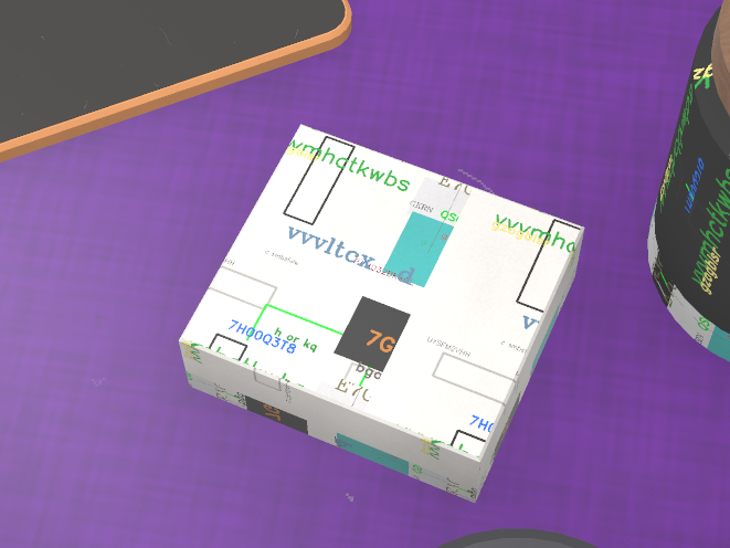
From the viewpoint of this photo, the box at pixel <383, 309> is 44.0 centimeters away.
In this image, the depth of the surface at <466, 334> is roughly 43.6 centimeters.
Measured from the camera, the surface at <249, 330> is 43.8 centimeters away.
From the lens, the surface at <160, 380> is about 46.4 centimeters away.
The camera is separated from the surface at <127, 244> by 48.6 centimeters.
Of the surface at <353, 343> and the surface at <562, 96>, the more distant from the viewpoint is the surface at <562, 96>.
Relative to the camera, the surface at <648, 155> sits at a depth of 49.9 centimeters.
